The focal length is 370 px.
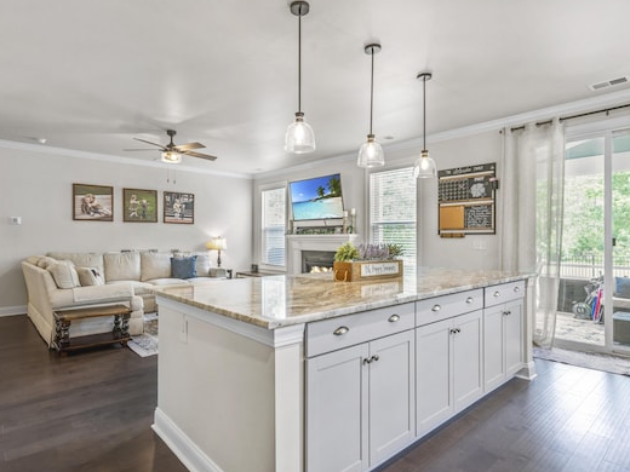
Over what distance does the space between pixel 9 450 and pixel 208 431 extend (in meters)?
1.28

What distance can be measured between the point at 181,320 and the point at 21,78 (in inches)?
112

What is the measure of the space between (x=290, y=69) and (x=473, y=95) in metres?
1.91

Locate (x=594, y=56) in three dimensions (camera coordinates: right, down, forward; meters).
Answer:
(2.18, -1.41, 3.05)

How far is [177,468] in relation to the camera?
191cm

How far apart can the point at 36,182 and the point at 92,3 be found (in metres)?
4.61

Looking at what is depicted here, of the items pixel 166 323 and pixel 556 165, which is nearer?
pixel 166 323

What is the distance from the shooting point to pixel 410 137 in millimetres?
5346

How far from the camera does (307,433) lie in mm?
1534

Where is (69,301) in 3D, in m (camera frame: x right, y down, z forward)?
(-2.71, 0.73, 3.91)

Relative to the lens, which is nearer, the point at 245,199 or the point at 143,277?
the point at 143,277

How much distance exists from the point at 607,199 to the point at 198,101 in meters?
4.40

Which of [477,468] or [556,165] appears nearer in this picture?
[477,468]

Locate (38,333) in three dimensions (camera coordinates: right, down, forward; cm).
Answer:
(-349, 123, 444)

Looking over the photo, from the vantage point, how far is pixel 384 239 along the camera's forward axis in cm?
588

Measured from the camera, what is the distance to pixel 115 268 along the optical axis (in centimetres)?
602

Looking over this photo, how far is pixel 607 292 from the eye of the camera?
4034 mm

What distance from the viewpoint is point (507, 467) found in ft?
6.65

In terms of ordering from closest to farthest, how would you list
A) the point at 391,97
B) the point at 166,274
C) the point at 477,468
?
1. the point at 477,468
2. the point at 391,97
3. the point at 166,274

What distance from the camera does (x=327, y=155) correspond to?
21.3 feet

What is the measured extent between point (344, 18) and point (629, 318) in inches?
160

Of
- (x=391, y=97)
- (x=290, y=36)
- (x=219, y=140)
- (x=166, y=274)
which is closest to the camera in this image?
(x=290, y=36)

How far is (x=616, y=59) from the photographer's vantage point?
3.12m
